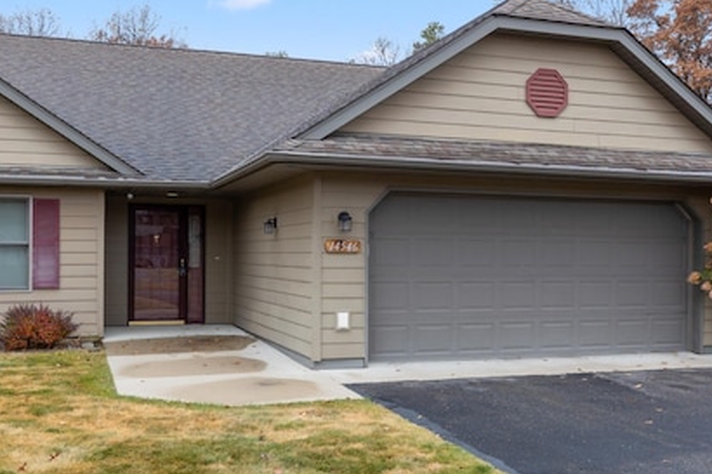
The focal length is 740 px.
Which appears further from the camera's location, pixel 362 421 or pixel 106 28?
pixel 106 28

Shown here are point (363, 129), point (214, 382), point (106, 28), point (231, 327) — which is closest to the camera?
point (214, 382)

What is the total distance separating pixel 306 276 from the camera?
29.9 ft

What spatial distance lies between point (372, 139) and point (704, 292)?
5340mm

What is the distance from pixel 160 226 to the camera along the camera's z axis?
13.5m

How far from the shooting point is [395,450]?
5.30 metres

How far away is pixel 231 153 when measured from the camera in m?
13.0

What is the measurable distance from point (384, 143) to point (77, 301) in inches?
206

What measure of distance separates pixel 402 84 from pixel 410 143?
0.73m

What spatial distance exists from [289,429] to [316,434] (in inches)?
11.1

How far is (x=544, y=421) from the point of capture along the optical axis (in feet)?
21.2

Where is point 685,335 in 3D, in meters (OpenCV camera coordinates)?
(4.79, 1.44, 10.65)

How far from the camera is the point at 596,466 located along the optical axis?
5142 mm

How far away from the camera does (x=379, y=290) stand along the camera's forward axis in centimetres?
929

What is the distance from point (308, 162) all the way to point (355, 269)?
1.51 metres

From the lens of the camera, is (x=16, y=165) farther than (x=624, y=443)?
Yes

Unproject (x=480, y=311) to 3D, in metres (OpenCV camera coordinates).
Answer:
(1.63, 0.98, 9.68)

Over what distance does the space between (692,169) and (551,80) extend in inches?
87.3

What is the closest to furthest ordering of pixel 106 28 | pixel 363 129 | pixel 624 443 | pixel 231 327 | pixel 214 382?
pixel 624 443 < pixel 214 382 < pixel 363 129 < pixel 231 327 < pixel 106 28

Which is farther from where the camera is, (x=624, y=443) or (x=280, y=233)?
(x=280, y=233)

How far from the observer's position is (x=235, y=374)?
27.6 ft

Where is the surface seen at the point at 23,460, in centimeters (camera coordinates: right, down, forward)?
(-223, 150, 496)

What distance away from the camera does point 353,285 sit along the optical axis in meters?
8.95
